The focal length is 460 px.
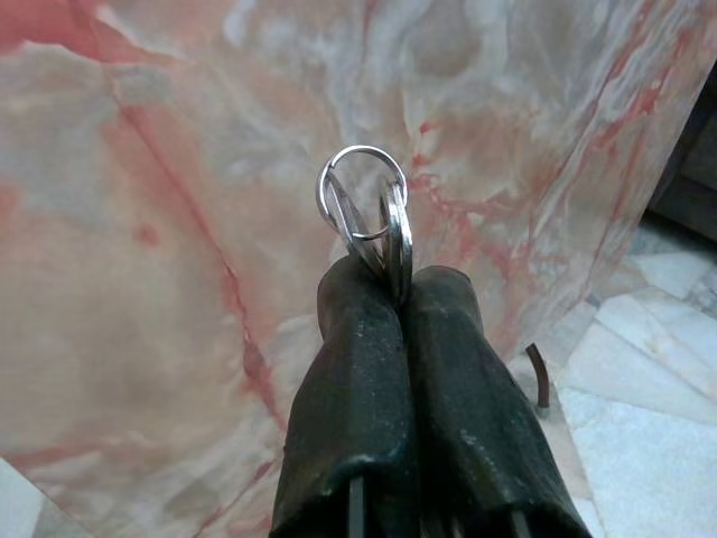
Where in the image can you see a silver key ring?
(365, 214)

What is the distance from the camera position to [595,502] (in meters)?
0.775

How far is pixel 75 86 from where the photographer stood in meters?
0.169

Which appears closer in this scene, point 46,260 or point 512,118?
point 46,260

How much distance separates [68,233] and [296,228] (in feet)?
0.388

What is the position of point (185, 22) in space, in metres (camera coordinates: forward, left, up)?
(0.180, 0.071, 0.099)

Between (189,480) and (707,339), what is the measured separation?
1.161 metres

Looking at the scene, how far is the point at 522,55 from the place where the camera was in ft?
1.071

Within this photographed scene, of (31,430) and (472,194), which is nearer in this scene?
(31,430)

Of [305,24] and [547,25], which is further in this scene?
[547,25]

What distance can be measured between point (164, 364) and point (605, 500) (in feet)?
2.704

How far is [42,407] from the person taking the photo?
23.0 centimetres

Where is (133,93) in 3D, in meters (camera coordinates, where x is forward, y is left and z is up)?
(0.182, 0.092, 0.071)

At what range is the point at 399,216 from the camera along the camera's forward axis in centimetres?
8.3

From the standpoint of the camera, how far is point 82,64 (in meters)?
0.166

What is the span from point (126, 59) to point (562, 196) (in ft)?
1.489

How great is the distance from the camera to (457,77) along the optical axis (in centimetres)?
29.6

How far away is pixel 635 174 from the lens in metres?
0.624
